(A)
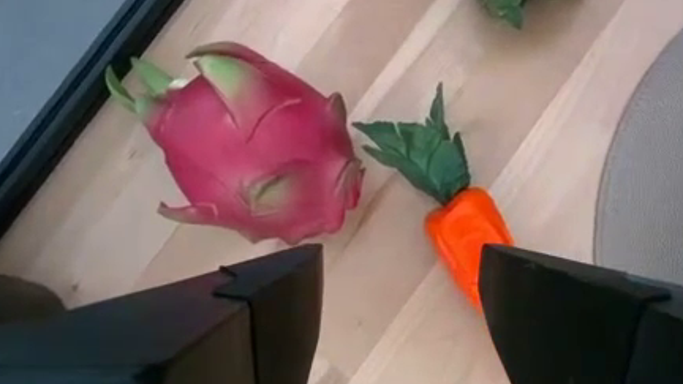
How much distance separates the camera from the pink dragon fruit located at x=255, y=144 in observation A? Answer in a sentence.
I'd estimate 239 mm.

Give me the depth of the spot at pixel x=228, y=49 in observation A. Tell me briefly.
246 mm.

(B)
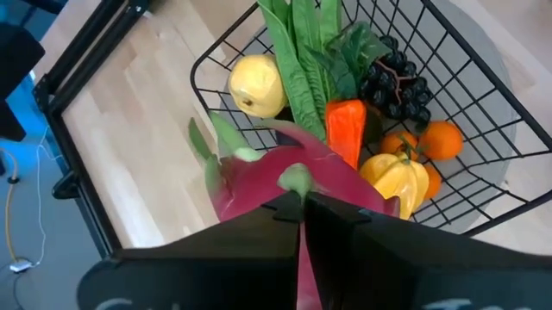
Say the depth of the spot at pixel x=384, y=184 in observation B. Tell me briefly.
Approximately 226 mm.

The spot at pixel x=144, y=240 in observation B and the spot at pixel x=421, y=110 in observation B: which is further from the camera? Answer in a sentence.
That's the spot at pixel x=144, y=240 in observation B.

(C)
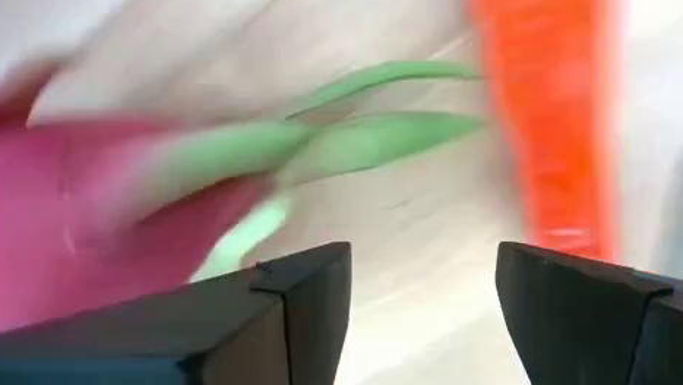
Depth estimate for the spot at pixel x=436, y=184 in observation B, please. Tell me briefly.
About 284 mm from the camera.

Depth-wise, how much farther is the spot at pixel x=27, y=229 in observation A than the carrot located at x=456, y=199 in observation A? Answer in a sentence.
The spot at pixel x=27, y=229 in observation A sits 75 mm further back.

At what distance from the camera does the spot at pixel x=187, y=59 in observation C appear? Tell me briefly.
Depth: 177 mm.

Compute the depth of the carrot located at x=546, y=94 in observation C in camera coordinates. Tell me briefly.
About 151 mm.

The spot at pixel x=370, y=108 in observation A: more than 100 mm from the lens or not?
yes

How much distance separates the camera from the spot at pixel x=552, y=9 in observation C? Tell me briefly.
Roughly 141 mm.

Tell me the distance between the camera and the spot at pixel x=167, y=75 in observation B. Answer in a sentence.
The camera is 538 mm from the spot at pixel x=167, y=75 in observation B.

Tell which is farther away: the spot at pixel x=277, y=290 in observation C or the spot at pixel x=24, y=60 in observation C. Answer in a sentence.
The spot at pixel x=24, y=60 in observation C is further away.

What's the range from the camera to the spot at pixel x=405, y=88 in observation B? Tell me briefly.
Approximately 269 mm.

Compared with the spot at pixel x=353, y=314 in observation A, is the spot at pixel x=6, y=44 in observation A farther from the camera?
yes

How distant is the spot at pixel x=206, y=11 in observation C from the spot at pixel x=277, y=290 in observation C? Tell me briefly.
Somewhere around 140 mm.

